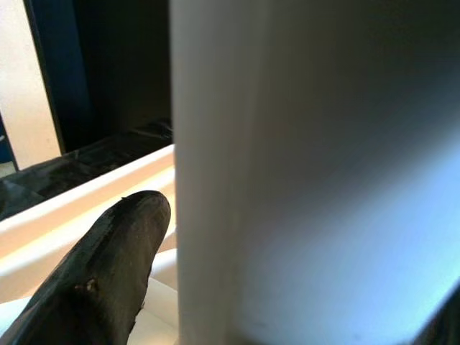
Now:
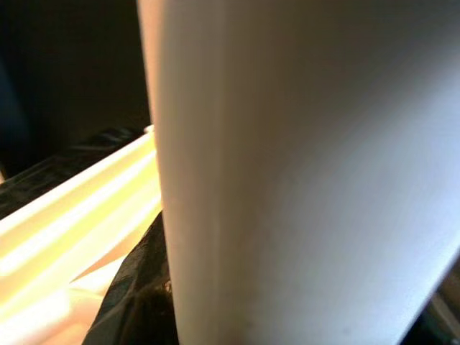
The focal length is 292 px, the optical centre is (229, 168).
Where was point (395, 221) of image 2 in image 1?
out of view
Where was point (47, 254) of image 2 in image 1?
hidden
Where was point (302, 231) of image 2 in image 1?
out of view
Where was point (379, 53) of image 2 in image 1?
out of view
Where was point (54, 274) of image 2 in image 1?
hidden
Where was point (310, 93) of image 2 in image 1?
out of view
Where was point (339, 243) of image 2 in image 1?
out of view
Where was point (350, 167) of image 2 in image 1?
out of view
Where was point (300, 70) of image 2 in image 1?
out of view
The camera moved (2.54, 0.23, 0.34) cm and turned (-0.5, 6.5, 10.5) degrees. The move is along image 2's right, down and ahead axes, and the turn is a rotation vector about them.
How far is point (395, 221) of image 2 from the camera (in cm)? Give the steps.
In image 1: out of view, so can't triangulate
Depth ≈ 5.0 cm
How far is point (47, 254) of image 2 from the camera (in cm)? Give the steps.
In image 1: hidden, so can't triangulate
Depth ≈ 22.4 cm
